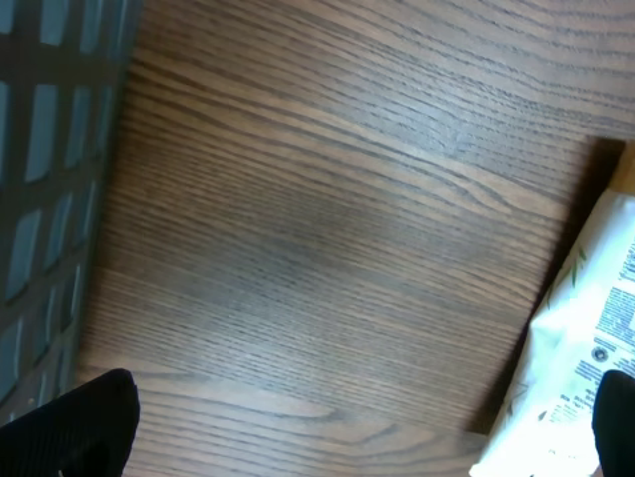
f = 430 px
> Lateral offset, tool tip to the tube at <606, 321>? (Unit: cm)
13.7 to the right
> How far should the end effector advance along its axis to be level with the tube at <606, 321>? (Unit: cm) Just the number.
12.3
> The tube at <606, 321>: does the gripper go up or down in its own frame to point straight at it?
down
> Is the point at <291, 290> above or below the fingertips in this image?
above
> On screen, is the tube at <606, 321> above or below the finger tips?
above
